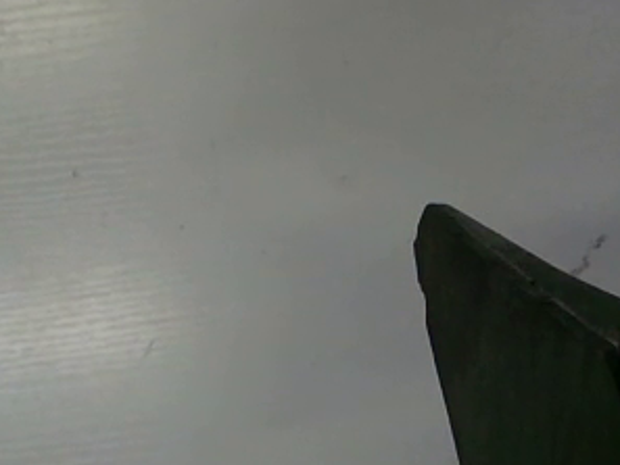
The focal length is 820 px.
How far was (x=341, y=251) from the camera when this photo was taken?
0.311m

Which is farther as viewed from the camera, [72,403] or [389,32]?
[72,403]

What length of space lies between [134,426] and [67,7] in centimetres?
16.2

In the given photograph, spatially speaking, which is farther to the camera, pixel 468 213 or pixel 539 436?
pixel 468 213

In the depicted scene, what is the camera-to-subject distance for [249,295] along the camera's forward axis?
1.027 ft

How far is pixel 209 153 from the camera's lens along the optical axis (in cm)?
30.4

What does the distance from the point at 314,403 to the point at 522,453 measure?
0.714ft

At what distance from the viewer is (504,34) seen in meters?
0.298

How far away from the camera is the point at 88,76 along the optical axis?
0.299 meters

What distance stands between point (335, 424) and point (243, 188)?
95 mm

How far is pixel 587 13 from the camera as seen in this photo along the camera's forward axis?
11.71 inches

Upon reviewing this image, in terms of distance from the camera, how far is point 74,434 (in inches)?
12.64

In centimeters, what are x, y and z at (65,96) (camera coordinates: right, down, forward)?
(-9.2, -5.1, 30.0)

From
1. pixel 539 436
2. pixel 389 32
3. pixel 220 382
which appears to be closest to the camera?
pixel 539 436

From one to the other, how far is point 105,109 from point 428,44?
122mm

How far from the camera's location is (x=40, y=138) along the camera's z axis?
0.302m

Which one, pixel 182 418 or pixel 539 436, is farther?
pixel 182 418

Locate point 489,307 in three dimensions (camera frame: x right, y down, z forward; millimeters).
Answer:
(24, 10, 116)

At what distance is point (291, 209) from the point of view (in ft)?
1.010

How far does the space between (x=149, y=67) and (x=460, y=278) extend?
20.0cm

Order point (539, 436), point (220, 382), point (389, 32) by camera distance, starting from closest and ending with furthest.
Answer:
point (539, 436) → point (389, 32) → point (220, 382)

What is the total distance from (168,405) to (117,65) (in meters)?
0.131

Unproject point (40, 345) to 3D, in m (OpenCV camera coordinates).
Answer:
(-0.104, 0.044, 0.315)
